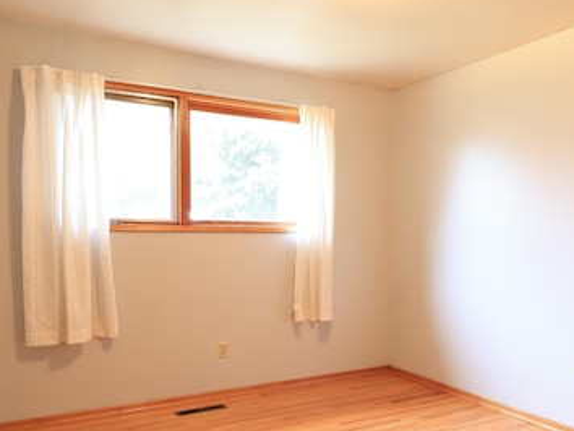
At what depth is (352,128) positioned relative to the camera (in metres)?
4.62

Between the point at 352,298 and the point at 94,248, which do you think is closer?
the point at 94,248

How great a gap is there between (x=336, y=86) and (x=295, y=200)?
103 centimetres

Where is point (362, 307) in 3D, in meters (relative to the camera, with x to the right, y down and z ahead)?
(0.65, 0.79, 4.60)

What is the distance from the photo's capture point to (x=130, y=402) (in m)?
3.67

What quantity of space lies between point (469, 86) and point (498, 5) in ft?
3.32

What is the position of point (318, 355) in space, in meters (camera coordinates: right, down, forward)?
(0.26, 1.15, 4.38)

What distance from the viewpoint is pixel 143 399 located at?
3.71 m

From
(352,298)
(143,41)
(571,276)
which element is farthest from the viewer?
(352,298)

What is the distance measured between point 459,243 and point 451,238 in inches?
3.9

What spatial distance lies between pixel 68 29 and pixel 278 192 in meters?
1.71

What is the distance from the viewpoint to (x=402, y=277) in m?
4.58

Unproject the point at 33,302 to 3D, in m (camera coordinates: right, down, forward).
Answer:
(-1.48, 0.52, 3.35)

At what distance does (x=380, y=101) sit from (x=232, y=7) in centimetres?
193

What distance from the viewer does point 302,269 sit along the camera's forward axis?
422cm

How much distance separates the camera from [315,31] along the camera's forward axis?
3.46 metres

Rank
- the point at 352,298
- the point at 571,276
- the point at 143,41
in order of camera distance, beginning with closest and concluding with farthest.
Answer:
the point at 571,276
the point at 143,41
the point at 352,298

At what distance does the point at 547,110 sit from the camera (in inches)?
132

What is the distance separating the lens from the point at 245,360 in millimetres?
4078

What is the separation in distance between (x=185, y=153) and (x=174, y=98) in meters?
0.37

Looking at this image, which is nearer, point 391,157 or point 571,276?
point 571,276

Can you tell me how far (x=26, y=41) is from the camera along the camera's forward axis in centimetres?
353

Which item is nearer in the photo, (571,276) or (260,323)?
(571,276)
